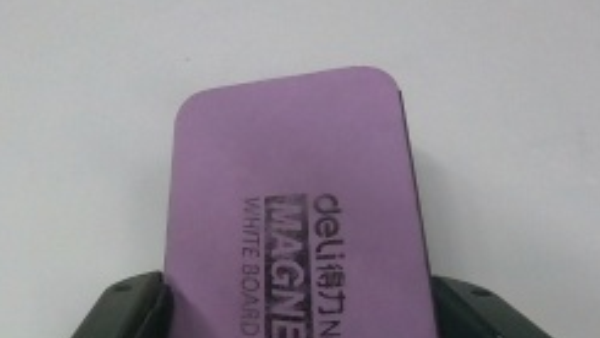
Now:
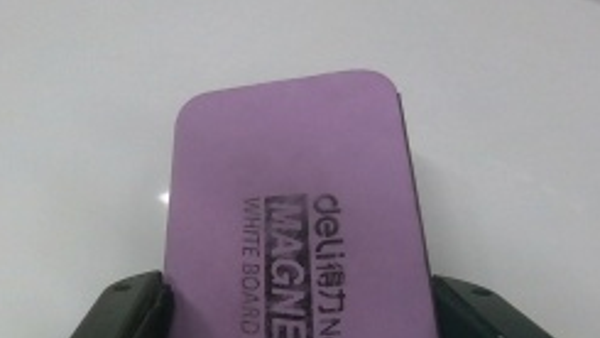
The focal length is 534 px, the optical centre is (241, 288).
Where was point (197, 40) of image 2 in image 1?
[281, 46]
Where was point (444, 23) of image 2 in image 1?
[554, 44]
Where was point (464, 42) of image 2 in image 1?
[575, 68]
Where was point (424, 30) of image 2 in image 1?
[531, 51]
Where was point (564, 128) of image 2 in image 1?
out of view
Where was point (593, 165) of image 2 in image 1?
out of view
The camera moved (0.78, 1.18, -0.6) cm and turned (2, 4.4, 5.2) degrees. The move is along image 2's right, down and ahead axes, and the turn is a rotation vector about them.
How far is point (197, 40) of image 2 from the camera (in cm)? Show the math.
Match in image 1: (281, 46)
Lens distortion: small
Corrected for the turn = (281, 46) rotated by (-2, -4.4, -5.2) degrees = (219, 68)
Parallax in y = 68 - 40 = 28 px
Pixels from centre = 68 - 288 = -220 px
Depth = (focal length * move down - pixels from centre * move ahead) / parallax = (534 * 1.18 - (-220) * (-0.6)) / 28 = (630.12 - 132) / 28 = 498.12 / 28 = 17.8 cm
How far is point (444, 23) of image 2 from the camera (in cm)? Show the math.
Match in image 1: (554, 44)
Lens distortion: small
Corrected for the turn = (554, 44) rotated by (-2, -4.4, -5.2) degrees = (476, 51)
Parallax in x = 476 - 444 = 32 px
Pixels from centre = 476 - 241 = 235 px
Depth = (focal length * move right - pixels from centre * move ahead) / parallax = (534 * 0.78 - 235 * (-0.6)) / 32 = (416.52 - (-141)) / 32 = 557.52 / 32 = 17.4 cm
